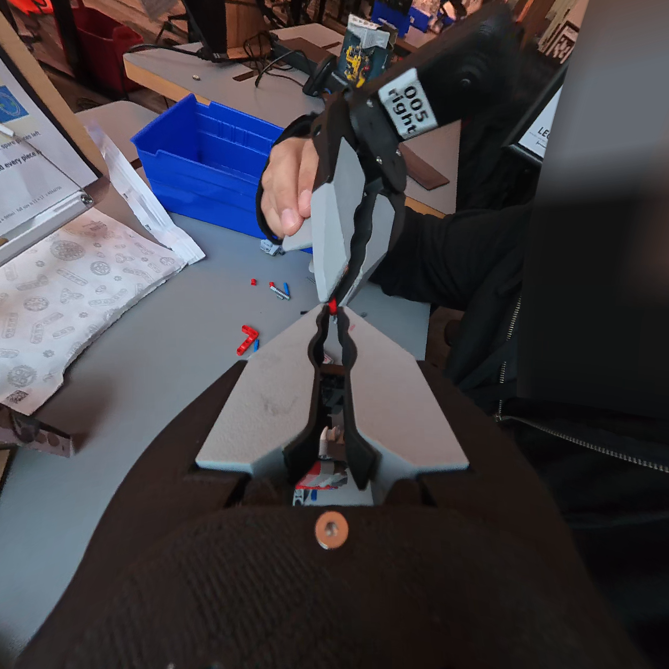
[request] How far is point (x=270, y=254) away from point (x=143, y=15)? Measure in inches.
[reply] roughly 155.3 inches
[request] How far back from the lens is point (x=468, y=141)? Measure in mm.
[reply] Close to 1032 millimetres.
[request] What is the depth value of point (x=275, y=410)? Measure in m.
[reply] Roughly 0.078 metres from the viewpoint.
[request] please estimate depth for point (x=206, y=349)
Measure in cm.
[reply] It's about 34.8 centimetres away.
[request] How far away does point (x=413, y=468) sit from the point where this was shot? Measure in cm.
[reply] The camera is 6.4 centimetres from point (x=413, y=468).
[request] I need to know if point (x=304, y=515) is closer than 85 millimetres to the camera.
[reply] yep
